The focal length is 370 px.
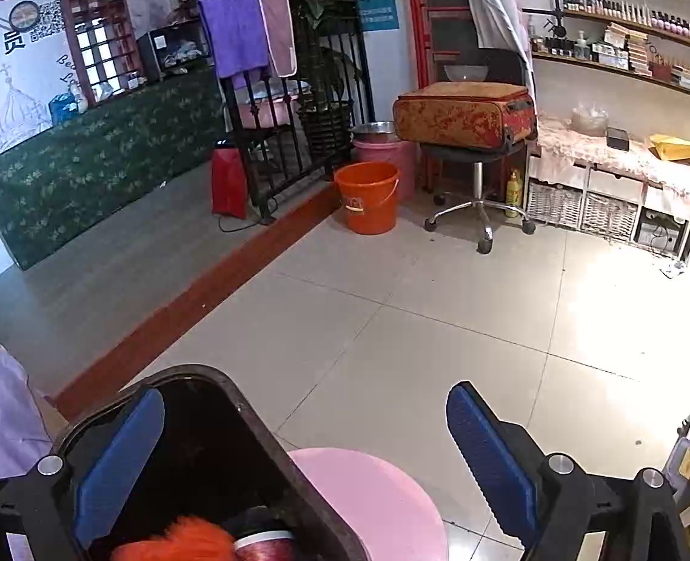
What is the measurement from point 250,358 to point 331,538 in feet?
3.29

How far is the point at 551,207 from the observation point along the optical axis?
59.11 inches

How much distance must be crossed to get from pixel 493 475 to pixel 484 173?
1.76m

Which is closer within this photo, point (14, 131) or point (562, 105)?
point (562, 105)

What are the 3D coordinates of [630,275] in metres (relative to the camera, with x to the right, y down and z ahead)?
(1.162, -0.027, 1.189)

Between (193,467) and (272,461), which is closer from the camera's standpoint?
(272,461)

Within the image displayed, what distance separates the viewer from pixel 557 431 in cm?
78.3

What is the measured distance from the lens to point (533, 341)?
1037 millimetres

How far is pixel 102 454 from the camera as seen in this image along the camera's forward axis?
66 mm

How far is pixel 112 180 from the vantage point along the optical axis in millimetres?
2041

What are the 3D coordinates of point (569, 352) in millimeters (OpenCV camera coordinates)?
(686, 209, 973)

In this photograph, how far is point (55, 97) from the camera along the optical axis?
1821 millimetres

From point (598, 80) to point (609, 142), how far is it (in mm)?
316

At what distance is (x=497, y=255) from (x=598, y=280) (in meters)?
0.43

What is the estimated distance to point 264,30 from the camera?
123.8cm

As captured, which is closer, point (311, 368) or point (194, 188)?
point (311, 368)

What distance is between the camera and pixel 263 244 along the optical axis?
1540 millimetres
